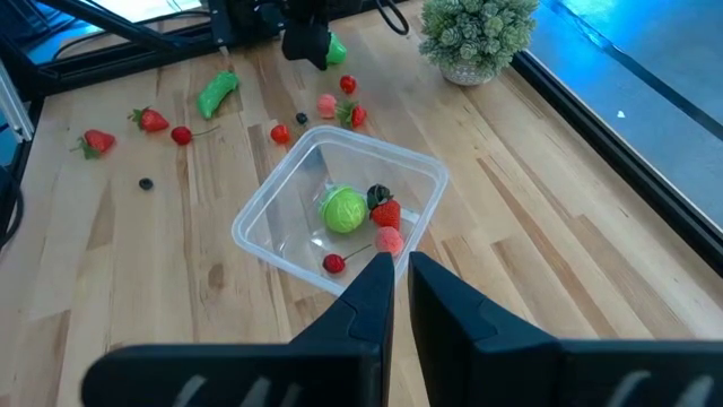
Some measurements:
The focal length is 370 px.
**Question:** i need the depth for the green ball at (345, 205)
(in inches) Digits only.
**Answer:** 15.3

**Question:** how far away is the strawberry at (149, 119) from the camera in this shot
(in inches) Digits only.
**Answer:** 20.9

**Question:** Looking at the picture, what's the actual width of the green ball at (345, 205)? (in inches) Digits only.
**Answer:** 1.9

